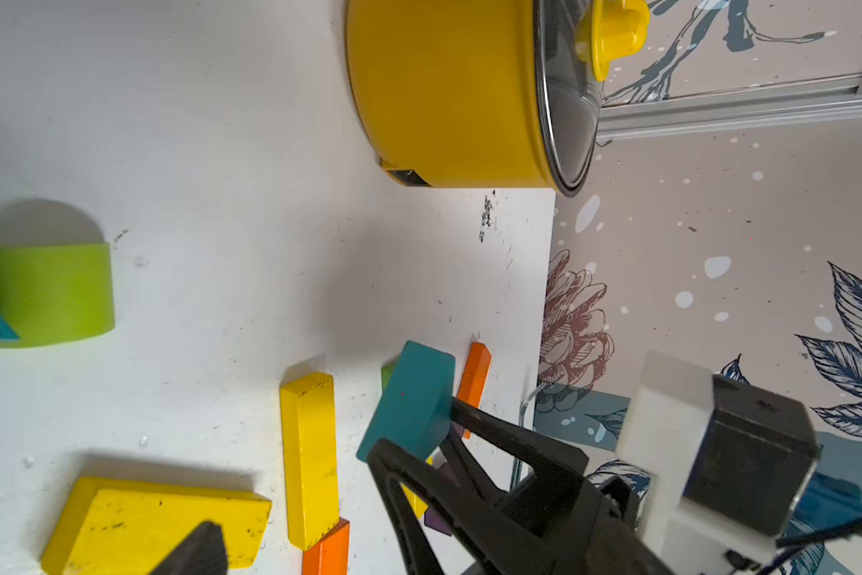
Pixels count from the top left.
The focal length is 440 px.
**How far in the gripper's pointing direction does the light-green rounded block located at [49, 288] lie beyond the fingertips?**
6.1 centimetres

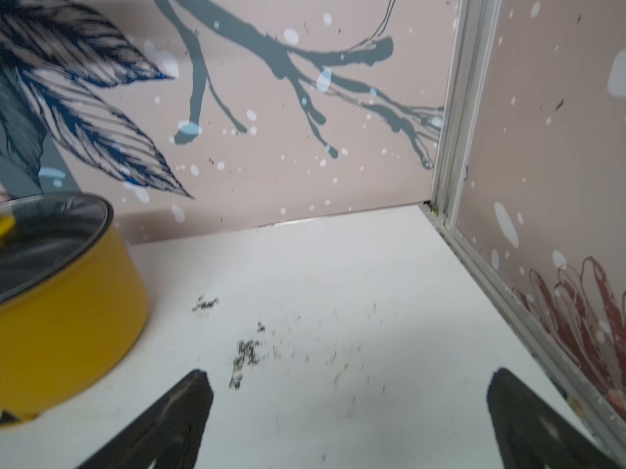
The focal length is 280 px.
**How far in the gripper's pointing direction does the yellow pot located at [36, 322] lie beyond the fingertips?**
9.1 centimetres

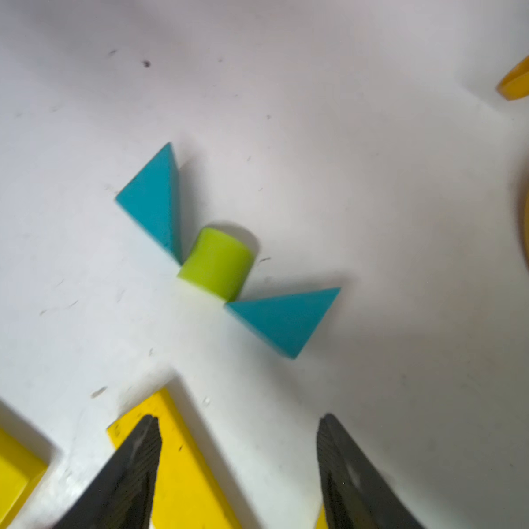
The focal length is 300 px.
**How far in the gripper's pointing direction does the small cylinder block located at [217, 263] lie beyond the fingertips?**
7.5 centimetres

